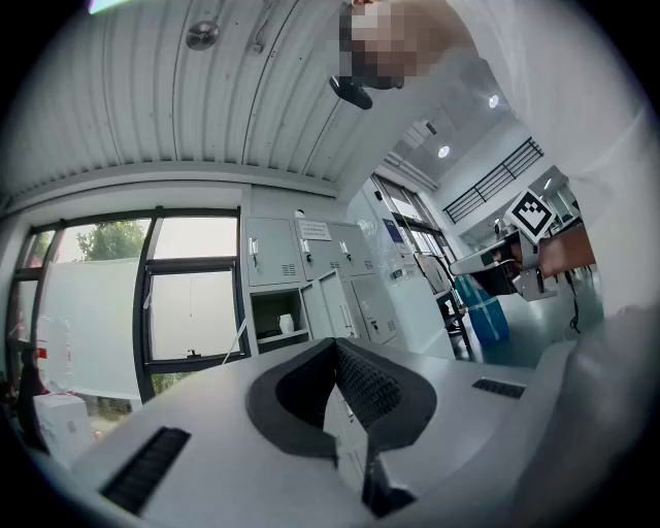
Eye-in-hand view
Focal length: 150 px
Looking at this photo, what's the depth of the spot at (294,127)? -> The distance from the camera to the spot at (294,127) is 1.30 m.
Give the depth of the cup @ (286,324) relative to the camera. -> Measured from the camera, the cup @ (286,324) is 0.74 m away.
Let me know the depth of the spot at (196,350). -> In camera coordinates, the spot at (196,350) has a depth of 0.90 m.
